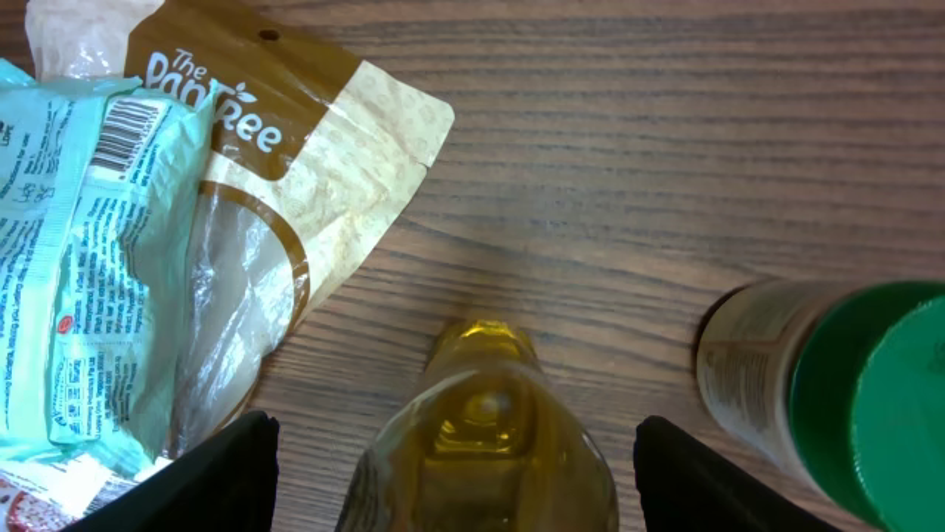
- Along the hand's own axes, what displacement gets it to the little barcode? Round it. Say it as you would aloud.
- Left ten centimetres; up five centimetres; forward eight centimetres
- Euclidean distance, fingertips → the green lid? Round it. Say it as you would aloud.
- Nine centimetres
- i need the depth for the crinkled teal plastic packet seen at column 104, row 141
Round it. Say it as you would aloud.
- Fourteen centimetres
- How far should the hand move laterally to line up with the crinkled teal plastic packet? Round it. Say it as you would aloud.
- Left eleven centimetres
